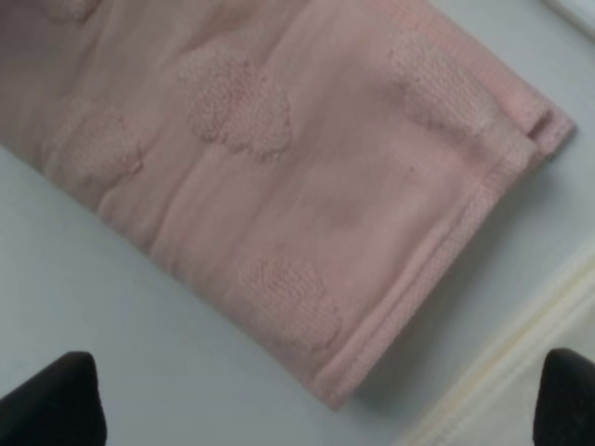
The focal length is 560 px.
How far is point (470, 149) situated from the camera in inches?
6.96

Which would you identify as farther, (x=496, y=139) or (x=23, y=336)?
(x=23, y=336)

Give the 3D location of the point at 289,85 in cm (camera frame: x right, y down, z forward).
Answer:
(-0.2, -4.9, 19.3)

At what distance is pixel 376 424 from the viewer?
20.2cm

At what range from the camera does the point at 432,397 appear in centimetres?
19.7

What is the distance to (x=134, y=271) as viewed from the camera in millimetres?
209

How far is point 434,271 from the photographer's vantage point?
0.177m

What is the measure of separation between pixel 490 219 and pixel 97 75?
0.146 metres

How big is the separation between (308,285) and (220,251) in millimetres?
34

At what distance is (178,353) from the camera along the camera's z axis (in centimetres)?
20.9

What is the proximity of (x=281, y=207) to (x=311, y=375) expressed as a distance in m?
0.059

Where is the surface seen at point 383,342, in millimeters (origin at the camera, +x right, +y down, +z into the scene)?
(28, 37, 180)

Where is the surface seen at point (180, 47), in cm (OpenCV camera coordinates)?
(-4.0, -6.3, 19.7)

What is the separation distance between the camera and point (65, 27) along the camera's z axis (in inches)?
7.88

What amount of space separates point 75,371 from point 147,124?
11.8 cm

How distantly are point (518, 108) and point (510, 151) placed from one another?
0.81 inches

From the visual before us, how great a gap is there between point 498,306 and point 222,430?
0.359 ft

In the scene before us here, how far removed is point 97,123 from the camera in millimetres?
201

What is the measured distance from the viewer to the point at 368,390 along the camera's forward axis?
0.201 metres
